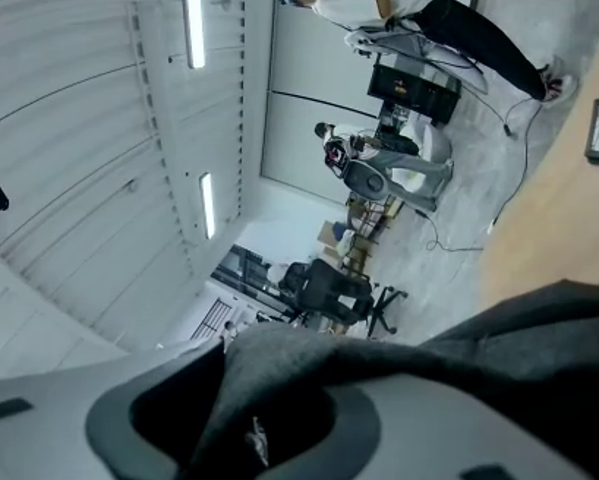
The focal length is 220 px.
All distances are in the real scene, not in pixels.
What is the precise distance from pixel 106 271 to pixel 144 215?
0.76m

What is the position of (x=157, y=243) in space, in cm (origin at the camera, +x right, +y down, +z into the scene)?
(-181.0, 5.9, 245.6)

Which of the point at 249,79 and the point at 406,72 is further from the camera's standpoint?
the point at 249,79

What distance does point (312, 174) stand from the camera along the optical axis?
13.156 ft

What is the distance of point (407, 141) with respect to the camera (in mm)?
2394

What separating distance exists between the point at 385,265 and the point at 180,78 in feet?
11.30

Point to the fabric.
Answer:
(485, 357)

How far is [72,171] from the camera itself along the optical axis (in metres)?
1.07

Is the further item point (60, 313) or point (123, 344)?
point (123, 344)

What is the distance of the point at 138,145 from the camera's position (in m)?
1.62

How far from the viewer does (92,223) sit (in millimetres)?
1419

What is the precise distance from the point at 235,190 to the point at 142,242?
91.52 inches

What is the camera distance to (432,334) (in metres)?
1.52

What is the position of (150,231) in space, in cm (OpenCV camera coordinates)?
(-177.2, -9.0, 224.9)

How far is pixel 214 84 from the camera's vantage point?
2309mm

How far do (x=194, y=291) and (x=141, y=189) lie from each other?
2534 millimetres

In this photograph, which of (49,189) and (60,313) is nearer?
(49,189)

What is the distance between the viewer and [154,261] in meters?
2.52
